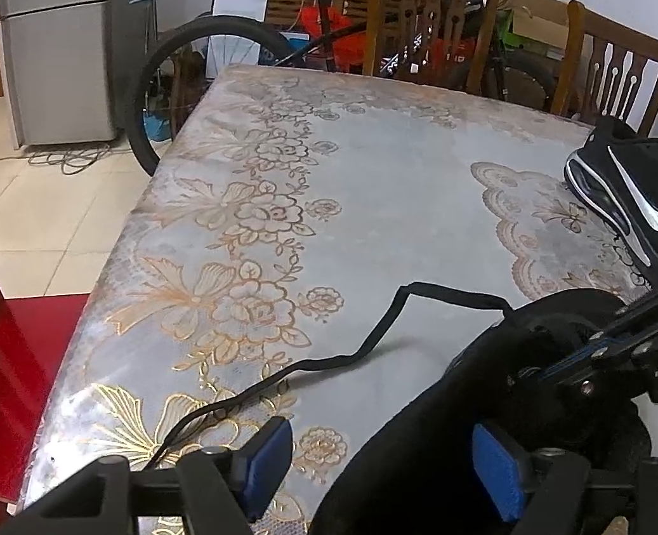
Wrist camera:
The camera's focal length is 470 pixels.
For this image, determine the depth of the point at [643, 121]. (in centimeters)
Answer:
119.7
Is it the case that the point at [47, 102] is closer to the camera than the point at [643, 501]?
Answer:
no
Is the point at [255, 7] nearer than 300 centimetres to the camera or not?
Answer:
yes
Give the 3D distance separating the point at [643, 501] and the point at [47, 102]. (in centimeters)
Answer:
225.4
